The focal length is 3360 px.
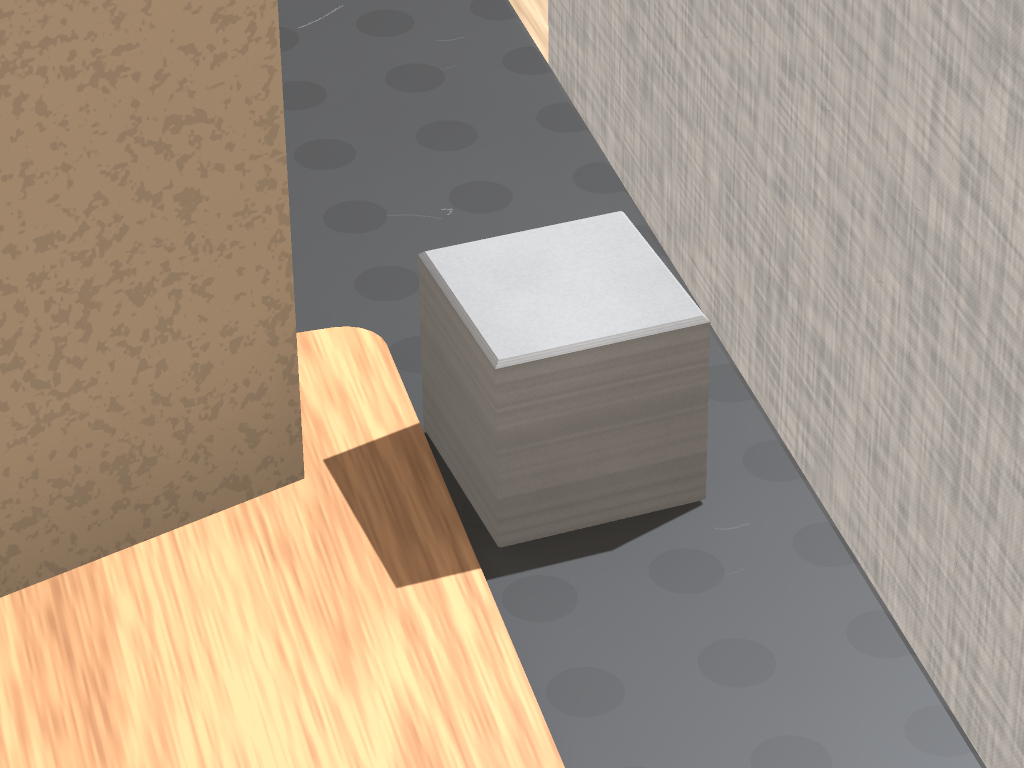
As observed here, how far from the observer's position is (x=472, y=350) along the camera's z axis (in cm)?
65.2

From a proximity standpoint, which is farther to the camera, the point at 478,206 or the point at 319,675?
the point at 478,206

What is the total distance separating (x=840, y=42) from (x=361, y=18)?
1.598 ft

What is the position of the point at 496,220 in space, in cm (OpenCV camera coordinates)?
(-0.4, -3.7, 76.9)

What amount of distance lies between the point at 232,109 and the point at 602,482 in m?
0.107

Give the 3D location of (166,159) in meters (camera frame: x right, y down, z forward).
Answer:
(-0.064, -0.042, 0.622)

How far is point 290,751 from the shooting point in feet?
2.001

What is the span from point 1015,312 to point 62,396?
1.979ft

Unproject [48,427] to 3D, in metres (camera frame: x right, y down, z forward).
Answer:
(-0.088, 0.008, 0.636)

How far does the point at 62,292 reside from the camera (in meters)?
0.623

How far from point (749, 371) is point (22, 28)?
3.042 feet

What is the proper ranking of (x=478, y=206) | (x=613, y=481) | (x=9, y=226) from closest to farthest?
(x=9, y=226)
(x=613, y=481)
(x=478, y=206)

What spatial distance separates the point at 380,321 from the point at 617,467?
91 millimetres

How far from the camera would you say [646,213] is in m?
1.616

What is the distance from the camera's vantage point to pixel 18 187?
1.988 ft

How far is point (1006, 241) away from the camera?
1175 millimetres

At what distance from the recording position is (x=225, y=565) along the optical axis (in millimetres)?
656

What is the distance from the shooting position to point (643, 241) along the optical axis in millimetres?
675

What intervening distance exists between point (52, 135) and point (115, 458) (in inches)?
2.92

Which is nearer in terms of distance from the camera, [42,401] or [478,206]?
[42,401]

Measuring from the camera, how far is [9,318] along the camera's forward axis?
2.029 feet

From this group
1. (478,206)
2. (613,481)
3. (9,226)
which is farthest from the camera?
(478,206)
